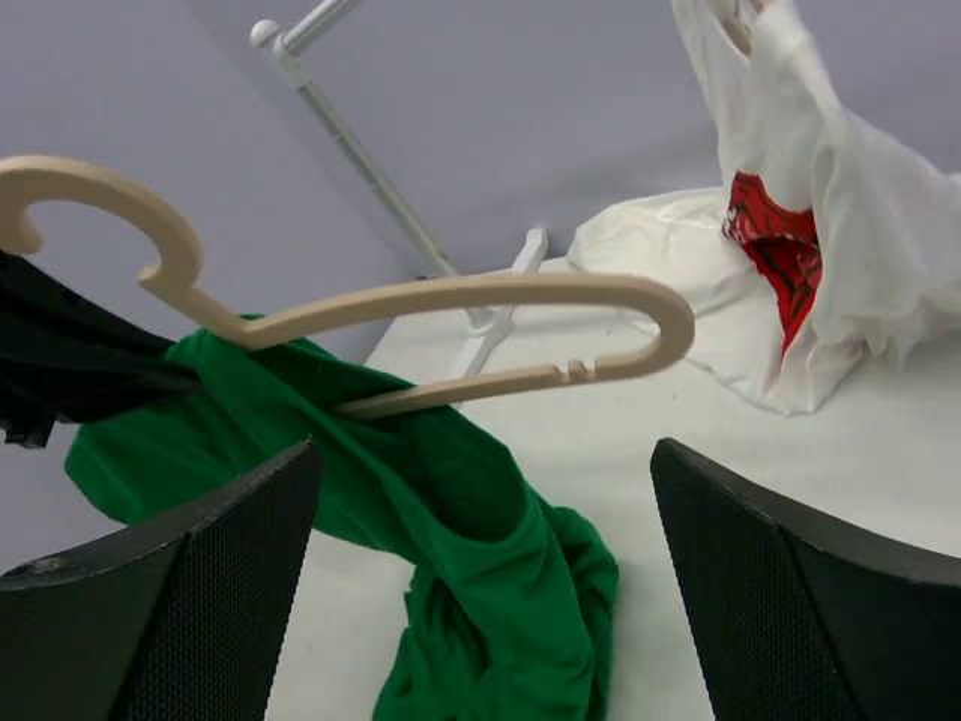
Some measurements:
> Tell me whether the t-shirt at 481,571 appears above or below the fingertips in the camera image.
below
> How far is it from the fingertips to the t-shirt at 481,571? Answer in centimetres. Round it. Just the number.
23
